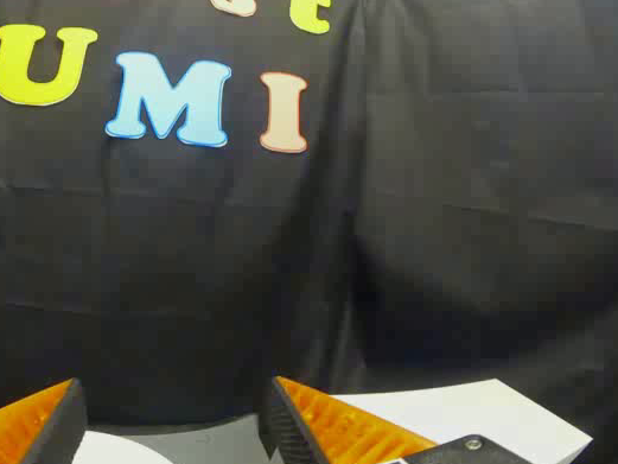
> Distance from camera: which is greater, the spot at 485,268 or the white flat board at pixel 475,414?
spot at 485,268
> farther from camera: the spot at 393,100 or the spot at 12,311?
spot at 393,100
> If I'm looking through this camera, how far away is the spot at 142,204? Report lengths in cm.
102.8
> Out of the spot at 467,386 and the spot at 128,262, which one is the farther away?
spot at 128,262
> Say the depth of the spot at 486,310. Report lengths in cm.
89.8
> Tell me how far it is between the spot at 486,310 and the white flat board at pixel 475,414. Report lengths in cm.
39.6
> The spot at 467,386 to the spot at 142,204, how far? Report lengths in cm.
97.5
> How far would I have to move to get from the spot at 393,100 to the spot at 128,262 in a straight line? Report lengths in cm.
105.9
